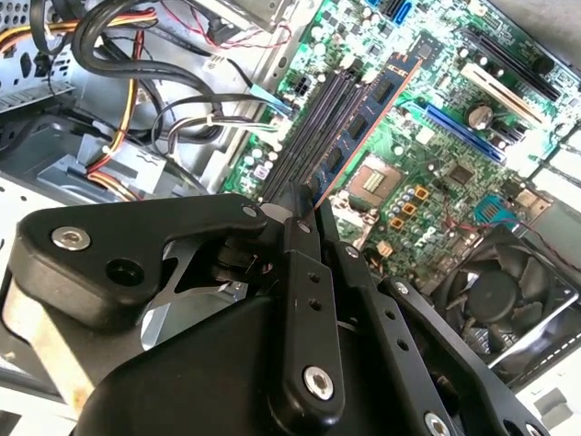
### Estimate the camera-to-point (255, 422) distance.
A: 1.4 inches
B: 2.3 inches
B

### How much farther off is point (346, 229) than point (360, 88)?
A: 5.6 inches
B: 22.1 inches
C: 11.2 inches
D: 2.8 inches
D

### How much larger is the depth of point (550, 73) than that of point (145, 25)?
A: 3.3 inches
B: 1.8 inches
B

